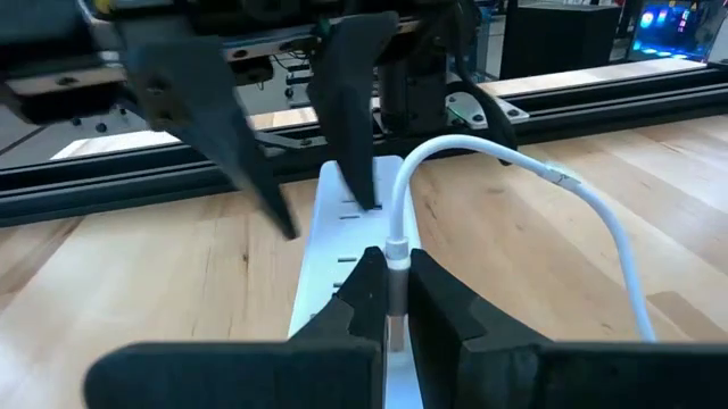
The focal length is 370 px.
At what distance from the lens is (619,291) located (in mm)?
166

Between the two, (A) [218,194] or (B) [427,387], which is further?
(A) [218,194]

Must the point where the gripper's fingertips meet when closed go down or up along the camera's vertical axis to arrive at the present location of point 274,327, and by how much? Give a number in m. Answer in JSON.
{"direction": "down", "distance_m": 0.039}

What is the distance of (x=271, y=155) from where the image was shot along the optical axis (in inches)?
10.89

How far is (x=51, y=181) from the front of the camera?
0.296 meters

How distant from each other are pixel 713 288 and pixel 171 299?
256mm

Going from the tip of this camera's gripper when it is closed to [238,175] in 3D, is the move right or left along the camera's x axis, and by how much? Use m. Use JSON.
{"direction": "left", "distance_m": 0.057}

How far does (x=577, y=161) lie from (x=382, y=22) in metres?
0.194

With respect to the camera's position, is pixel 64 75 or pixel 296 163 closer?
pixel 64 75

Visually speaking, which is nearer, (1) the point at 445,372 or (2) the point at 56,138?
(1) the point at 445,372

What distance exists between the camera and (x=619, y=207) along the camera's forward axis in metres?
0.219

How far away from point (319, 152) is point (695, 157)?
0.271 m

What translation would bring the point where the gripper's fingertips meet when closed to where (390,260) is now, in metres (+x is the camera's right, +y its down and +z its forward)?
(-0.003, -0.003, -0.014)

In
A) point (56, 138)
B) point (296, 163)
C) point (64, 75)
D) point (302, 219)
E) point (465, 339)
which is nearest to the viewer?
point (465, 339)

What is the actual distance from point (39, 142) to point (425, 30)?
3400 mm

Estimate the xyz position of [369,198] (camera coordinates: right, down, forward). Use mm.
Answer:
(3, -1, 160)

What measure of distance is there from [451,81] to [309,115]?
0.185 m

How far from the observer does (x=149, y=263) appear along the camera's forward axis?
21.6 centimetres

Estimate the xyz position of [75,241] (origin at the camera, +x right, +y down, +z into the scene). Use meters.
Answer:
(-0.190, 0.027, 0.242)

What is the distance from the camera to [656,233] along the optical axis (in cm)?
19.7

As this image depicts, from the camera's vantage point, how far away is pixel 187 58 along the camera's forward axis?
125 mm

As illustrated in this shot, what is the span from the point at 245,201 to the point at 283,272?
3.54 inches

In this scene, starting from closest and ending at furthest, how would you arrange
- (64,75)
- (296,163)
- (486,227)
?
(64,75)
(486,227)
(296,163)

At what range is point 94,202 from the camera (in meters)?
0.270

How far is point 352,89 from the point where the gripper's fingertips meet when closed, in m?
0.081

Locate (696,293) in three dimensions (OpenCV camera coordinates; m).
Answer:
(0.147, 0.041, 0.160)

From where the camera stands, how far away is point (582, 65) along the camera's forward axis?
2.041 meters
